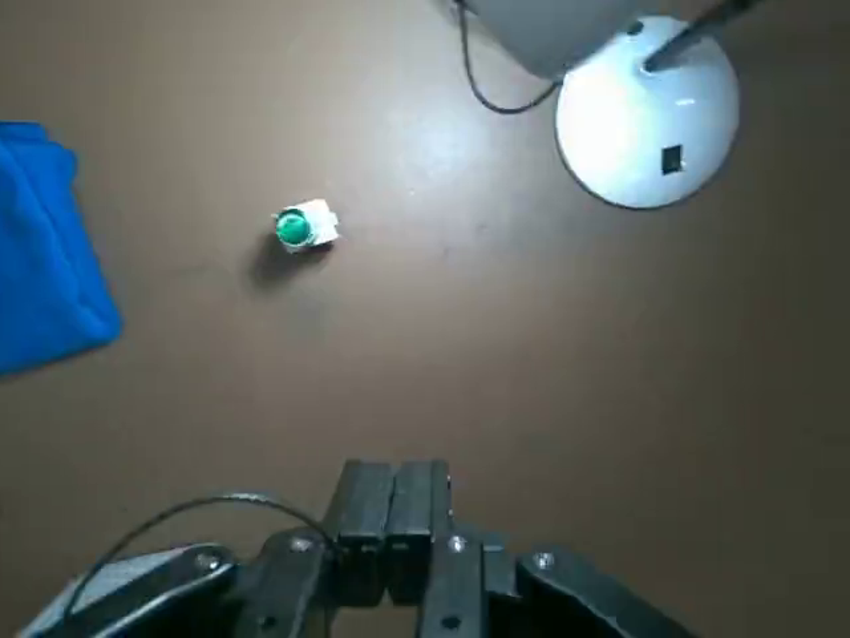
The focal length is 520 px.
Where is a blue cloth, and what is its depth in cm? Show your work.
Pixel: (57, 309)
Endpoints: (60, 145), (60, 356)
Apparent span = 356 - 145 = 211 px
True span: about 16.5 cm
Distance = focal length * true span / apparent span = 520 * 16.5 / 211 = 40.7 cm
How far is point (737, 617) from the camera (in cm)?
48.7
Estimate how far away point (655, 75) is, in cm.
37.8
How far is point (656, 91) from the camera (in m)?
0.381
